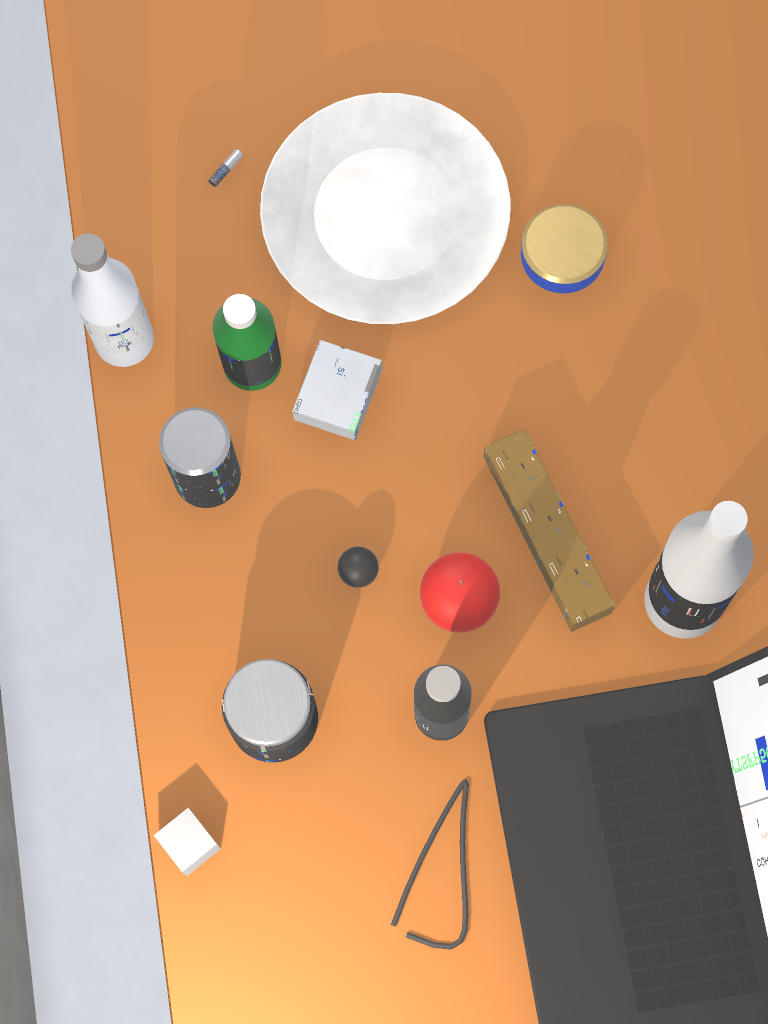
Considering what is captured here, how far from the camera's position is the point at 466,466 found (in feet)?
6.580

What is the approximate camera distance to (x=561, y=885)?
1885 millimetres

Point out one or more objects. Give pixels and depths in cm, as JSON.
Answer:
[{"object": "block", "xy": [187, 842], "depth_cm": 187.3}]

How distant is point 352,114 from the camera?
6.856 feet

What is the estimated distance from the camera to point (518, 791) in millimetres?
1909

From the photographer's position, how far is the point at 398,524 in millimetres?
1991

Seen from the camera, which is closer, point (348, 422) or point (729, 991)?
point (729, 991)

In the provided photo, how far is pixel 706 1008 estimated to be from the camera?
185.4 centimetres

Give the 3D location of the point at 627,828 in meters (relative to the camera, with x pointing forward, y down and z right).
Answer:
(1.897, 0.294, 0.226)

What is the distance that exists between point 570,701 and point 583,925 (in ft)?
0.682

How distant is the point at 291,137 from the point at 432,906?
0.781 metres

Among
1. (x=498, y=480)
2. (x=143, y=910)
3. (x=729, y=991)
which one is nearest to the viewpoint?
(x=729, y=991)

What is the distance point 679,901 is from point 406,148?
2.623 ft

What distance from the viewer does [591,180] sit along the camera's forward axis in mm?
2083

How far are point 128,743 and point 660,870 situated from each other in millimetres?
1103

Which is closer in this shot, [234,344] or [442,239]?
[234,344]

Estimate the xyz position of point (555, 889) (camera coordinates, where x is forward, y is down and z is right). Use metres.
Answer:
(1.884, 0.348, 0.158)

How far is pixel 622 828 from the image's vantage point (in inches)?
74.72
